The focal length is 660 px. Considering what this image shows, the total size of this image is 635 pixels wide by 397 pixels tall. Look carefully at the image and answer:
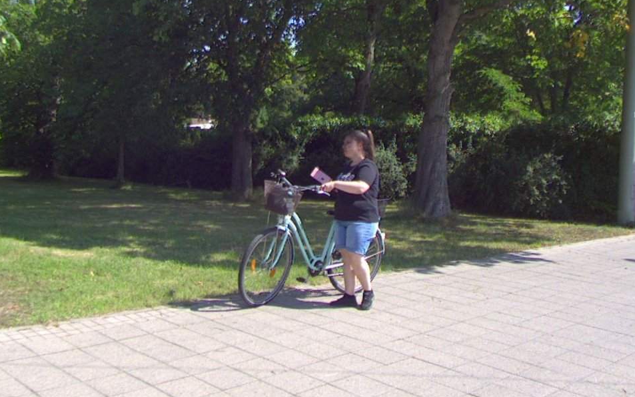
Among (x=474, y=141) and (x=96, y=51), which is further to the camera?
(x=474, y=141)

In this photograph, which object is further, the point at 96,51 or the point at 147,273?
the point at 96,51

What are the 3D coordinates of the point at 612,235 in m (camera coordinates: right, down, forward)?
(5.10, 0.60, 12.53)

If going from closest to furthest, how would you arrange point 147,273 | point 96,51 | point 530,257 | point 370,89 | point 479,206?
point 147,273 → point 530,257 → point 96,51 → point 479,206 → point 370,89

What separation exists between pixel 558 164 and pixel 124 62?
410 inches

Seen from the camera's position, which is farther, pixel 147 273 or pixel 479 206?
pixel 479 206

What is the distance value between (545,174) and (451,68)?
1312 centimetres

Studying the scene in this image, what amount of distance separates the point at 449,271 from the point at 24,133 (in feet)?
68.7

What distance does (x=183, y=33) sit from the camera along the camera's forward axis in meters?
13.8

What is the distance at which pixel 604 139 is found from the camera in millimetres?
15881

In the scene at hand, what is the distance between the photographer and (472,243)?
10740mm

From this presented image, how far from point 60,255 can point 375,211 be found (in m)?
9.30

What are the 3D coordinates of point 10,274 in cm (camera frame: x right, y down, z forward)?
(-307, 74, 631)

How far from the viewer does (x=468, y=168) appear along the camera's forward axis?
60.1 ft

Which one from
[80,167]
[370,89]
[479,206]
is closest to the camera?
[479,206]

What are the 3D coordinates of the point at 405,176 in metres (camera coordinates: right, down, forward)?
(1.69, -0.43, 13.47)

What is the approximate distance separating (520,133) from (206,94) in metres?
8.16

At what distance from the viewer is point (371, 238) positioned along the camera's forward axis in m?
10.6

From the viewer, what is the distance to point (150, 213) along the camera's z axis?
12.7 meters

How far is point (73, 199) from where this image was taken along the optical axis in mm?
16035

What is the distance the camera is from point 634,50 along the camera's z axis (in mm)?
14936

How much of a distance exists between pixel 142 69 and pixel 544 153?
1004cm

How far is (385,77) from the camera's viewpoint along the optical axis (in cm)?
3248
